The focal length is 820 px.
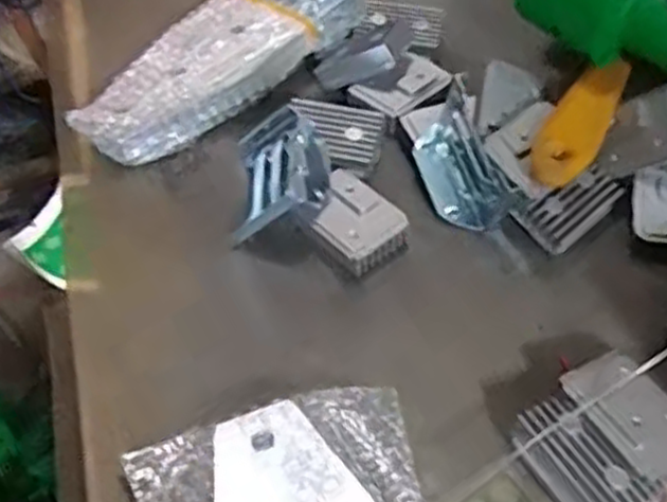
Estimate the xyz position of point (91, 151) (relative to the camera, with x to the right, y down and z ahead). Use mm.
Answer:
(-115, -47, 397)

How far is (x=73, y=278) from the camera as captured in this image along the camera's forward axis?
1.131ft

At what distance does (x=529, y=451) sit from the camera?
0.273 m

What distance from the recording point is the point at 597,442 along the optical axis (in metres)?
0.274

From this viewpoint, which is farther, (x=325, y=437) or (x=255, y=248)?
(x=255, y=248)

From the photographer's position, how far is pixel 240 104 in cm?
40.2

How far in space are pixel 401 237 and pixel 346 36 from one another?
135mm

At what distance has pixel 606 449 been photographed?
10.73 inches

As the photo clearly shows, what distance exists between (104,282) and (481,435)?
164mm

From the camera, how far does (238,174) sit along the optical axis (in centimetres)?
38.4

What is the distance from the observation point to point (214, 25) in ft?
1.368

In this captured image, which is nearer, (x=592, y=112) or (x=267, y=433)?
(x=267, y=433)

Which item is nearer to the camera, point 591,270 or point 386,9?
point 591,270

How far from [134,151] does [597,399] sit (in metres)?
0.230

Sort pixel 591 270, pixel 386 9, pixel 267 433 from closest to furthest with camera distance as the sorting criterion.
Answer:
pixel 267 433
pixel 591 270
pixel 386 9

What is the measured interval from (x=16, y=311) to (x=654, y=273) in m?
1.179

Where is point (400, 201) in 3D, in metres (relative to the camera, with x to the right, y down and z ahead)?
(0.030, -0.022, 0.371)

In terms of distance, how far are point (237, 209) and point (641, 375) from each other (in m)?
0.183

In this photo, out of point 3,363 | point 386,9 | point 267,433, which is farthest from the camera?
point 3,363

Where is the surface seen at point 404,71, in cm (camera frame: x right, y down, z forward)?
(3.6, -9.1, 41.3)

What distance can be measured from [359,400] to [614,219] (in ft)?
0.476

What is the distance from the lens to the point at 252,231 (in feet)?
1.145

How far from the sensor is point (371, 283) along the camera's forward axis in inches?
13.61
